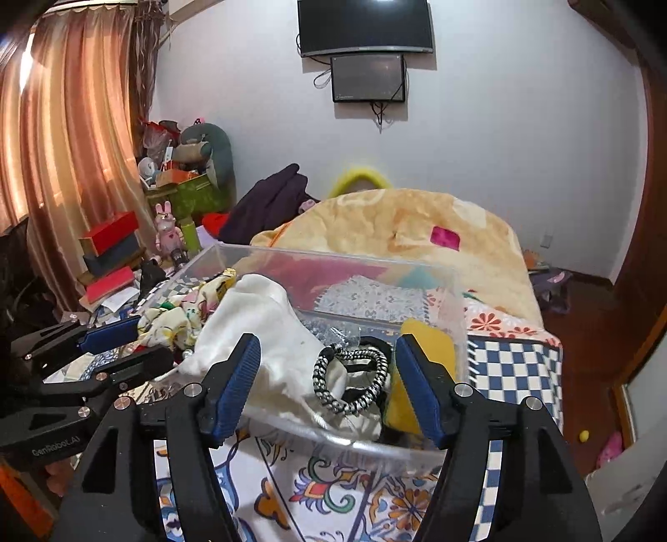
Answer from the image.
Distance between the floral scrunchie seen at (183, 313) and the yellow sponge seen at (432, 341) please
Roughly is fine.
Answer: 16 cm.
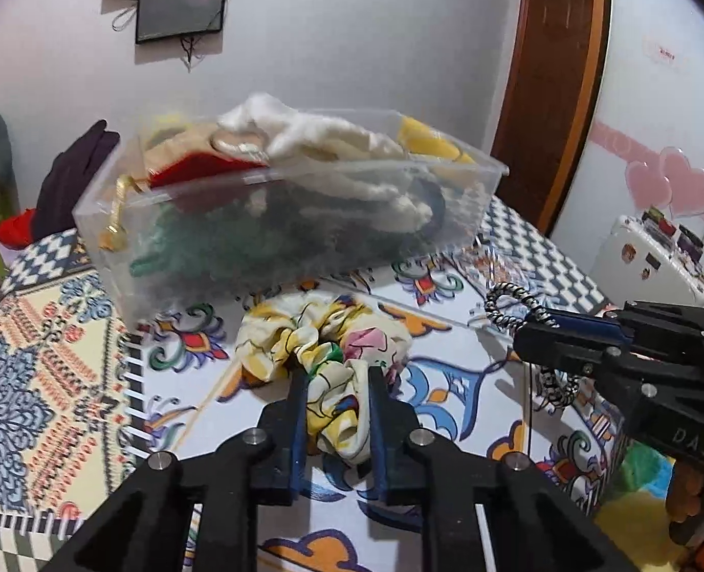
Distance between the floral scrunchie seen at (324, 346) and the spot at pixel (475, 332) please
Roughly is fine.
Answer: 10 cm.
